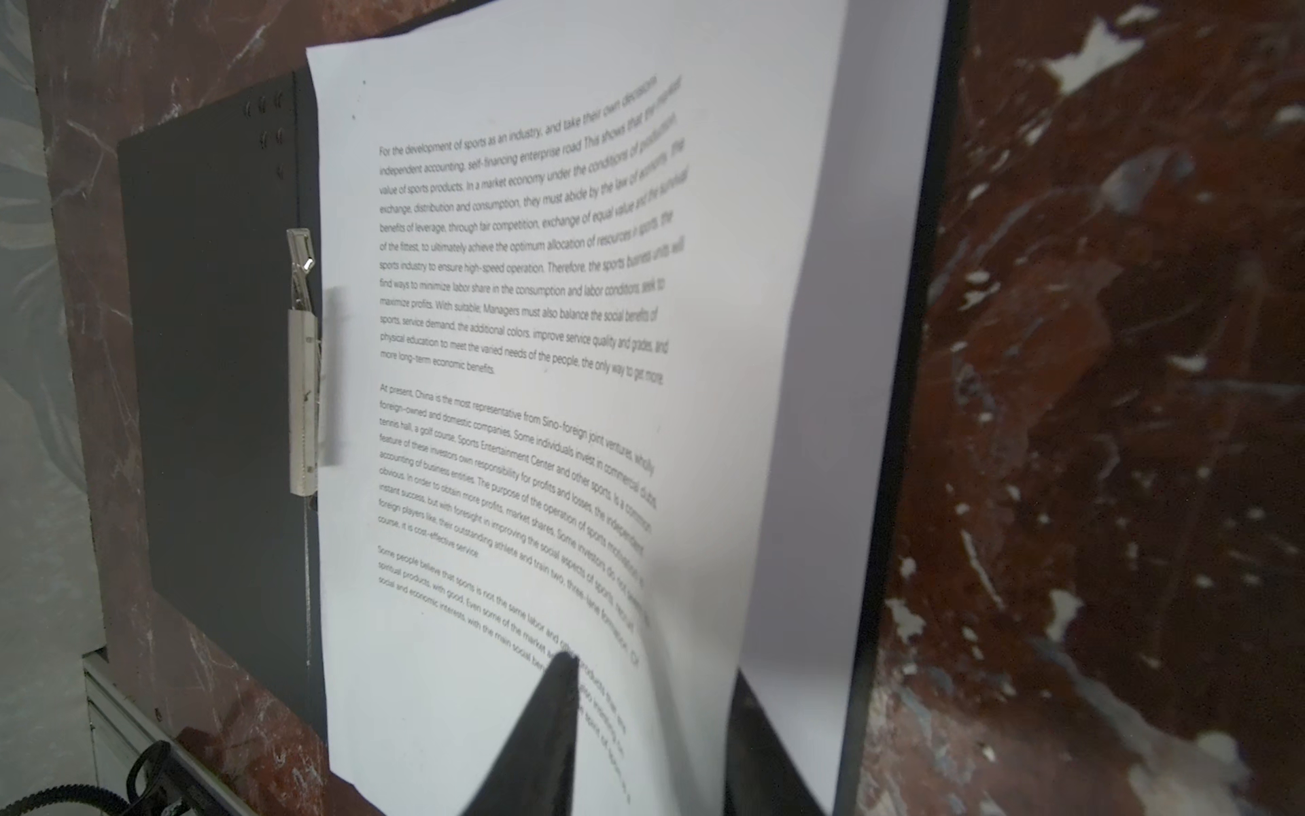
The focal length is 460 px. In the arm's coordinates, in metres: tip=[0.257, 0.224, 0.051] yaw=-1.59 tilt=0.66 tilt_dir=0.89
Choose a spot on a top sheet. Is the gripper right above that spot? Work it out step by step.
Top sheet: at (530, 319)
Spot straight below the gripper: (695, 602)
Offset right in the picture ≈ -0.058 m
Offset up in the picture ≈ 0.073 m
Picture right, in the arm's axes = (cos(yaw), sin(yaw)) = (cos(-1.59), sin(-1.59)) = (-0.019, -1.000)
Picture up, in the arm's axes = (-sin(yaw), cos(yaw)) = (1.000, -0.019)
Move = offset right × picture right + offset up × picture up = -0.058 × (-0.019, -1.000) + 0.073 × (1.000, -0.019) = (0.074, 0.057) m
New position = tip + move = (0.257, 0.224) + (0.074, 0.057) = (0.331, 0.281) m
Length of the move = √(0.074² + 0.057²) = 0.093 m
Lined up (within 0.02 m)? 0.093 ≥ 0.02, so no
